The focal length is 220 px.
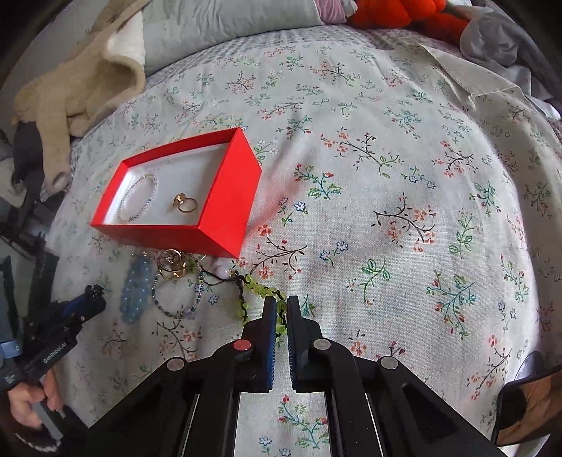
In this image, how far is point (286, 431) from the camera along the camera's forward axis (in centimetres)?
11.5

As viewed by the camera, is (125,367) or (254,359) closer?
(254,359)

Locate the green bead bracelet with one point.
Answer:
(262, 292)

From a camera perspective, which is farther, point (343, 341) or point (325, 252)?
point (325, 252)

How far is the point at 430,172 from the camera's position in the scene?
0.163 meters

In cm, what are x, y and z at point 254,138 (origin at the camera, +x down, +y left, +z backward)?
(-12.5, 3.2, -22.5)

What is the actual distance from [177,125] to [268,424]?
1.468 ft

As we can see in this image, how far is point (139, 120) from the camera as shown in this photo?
0.358 metres

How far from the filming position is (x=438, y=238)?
14.1 cm

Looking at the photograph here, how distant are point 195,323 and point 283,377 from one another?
8.5cm

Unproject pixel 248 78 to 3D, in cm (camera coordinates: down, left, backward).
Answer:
(-30.1, 6.0, -29.6)

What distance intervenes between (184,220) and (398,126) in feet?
0.778

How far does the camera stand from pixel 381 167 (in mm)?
179

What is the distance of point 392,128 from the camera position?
0.190m

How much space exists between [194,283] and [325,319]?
0.113 metres

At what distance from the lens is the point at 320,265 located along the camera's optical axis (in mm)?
161

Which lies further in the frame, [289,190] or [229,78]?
[229,78]

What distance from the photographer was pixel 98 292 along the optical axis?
18.2cm

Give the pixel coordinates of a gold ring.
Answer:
[185, 204]
